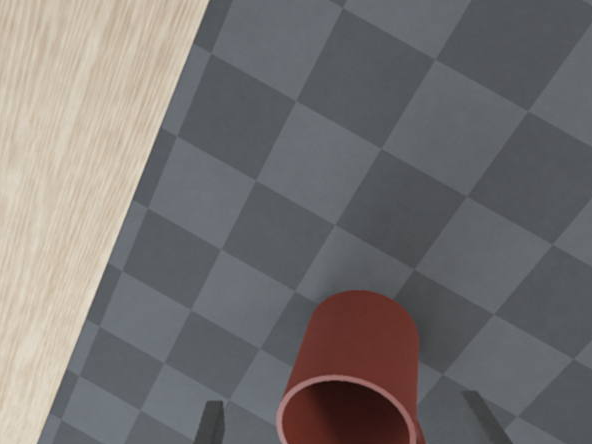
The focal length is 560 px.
**Question:** Please determine how far apart point (195,255) and the mug at (348,410) are. Tell me briefly.
**Answer:** The distance is about 14.6 cm.

**Question:** Does point (124,49) lie farther from the camera than the mug at (348,410)? Return a boolean.
**Answer:** True

**Question:** What's the straight distance from point (124,49) over to point (466,93)? Tell me briefly.
**Answer:** Roughly 106.1 cm.

**Question:** Point (439,26) to point (112,351), how far? Tell me briefly.
**Answer:** Around 33.2 cm, point to point.

**Question:** delta depth point (397,302) vs point (466,93)? Tell me briefly.
**Answer:** Approximately 5.9 cm.

